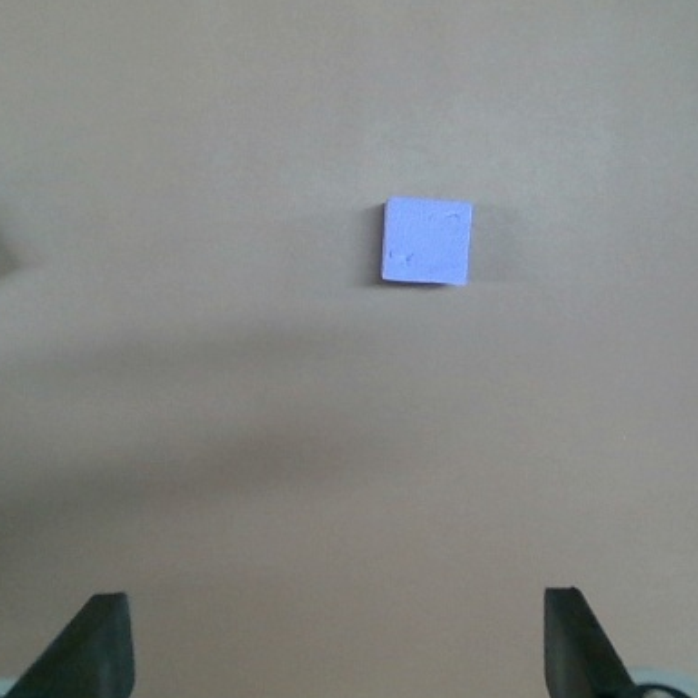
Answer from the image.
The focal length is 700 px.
horizontal and vertical gripper correction for the purple cube ... 4.2 cm to the right and 9.2 cm up.
gripper advance to level with the purple cube ... 35.3 cm.
